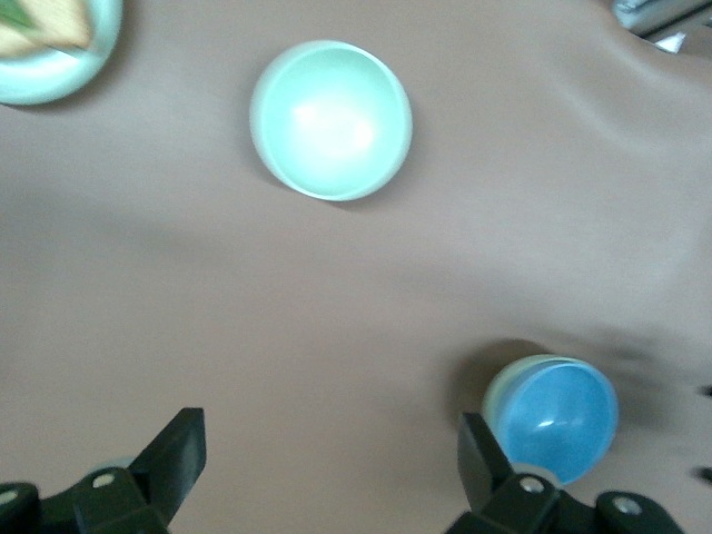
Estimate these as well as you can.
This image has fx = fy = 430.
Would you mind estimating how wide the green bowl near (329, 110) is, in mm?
145 mm wide.
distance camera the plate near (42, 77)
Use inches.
It's roughly 15.3 in from the lens.
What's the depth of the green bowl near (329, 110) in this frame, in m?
The camera is 0.418 m from the green bowl near (329, 110).
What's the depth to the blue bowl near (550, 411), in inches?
I'd estimate 18.5 in.
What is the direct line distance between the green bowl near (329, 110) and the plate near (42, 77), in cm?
Around 26.2 cm, point to point.
